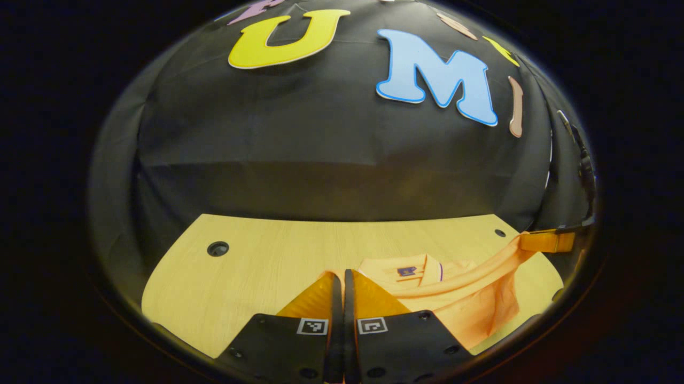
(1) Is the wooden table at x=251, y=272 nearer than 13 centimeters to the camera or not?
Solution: no
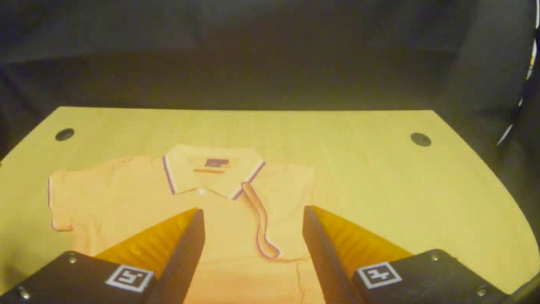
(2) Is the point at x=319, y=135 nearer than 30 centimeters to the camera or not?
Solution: no
